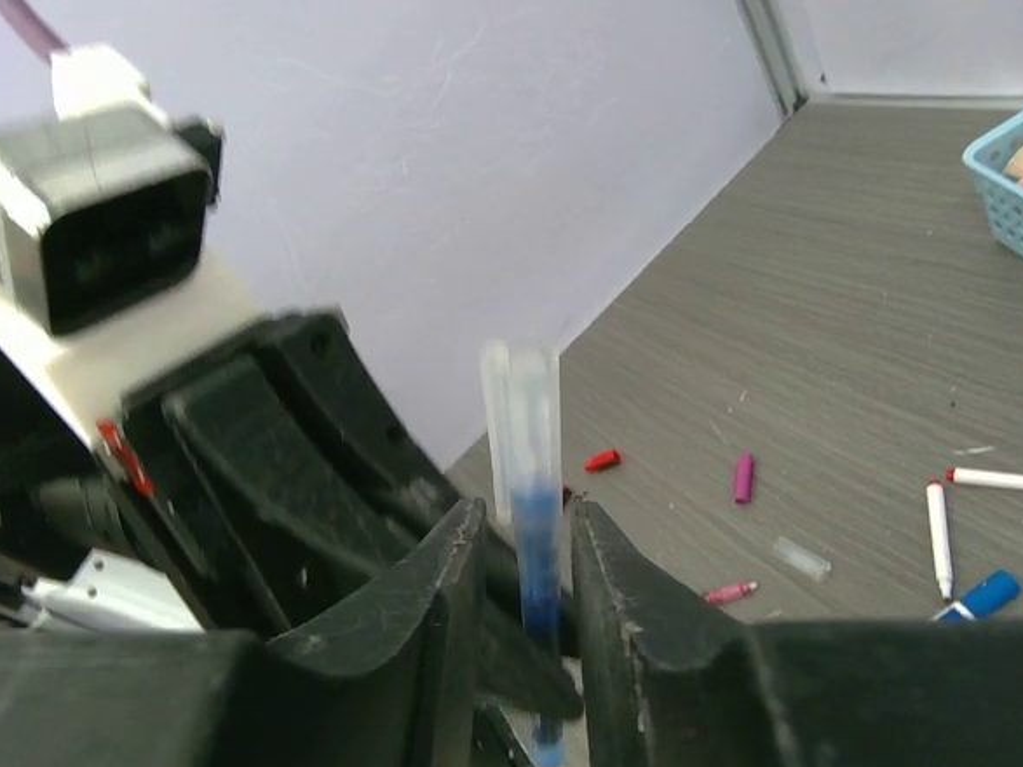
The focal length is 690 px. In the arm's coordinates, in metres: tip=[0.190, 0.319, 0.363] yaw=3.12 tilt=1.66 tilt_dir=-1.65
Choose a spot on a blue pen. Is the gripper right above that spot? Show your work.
Blue pen: at (1001, 588)
Spot straight below the gripper: (522, 508)
Gap right in the picture ≈ 0.117 m
Gap up in the picture ≈ 0.122 m (measured parallel to the ground, though from here the point appears below the landing spot)
Picture right, in the arm's axes = (cos(yaw), sin(yaw)) = (cos(3.12), sin(3.12)) = (-1.000, 0.022)
Picture up, in the arm's axes = (-sin(yaw), cos(yaw)) = (-0.022, -1.000)
Move = gap right × picture right + gap up × picture up = 0.117 × (-1.000, 0.022) + 0.122 × (-0.022, -1.000) = (-0.120, -0.119) m
Goal = tip + move = (0.190, 0.319) + (-0.120, -0.119) = (0.070, 0.200) m
Length of the move = √((-0.120)² + (-0.119)²) = 0.169 m
Lined up (within 0.02 m)? 0.169 ≥ 0.02, so no
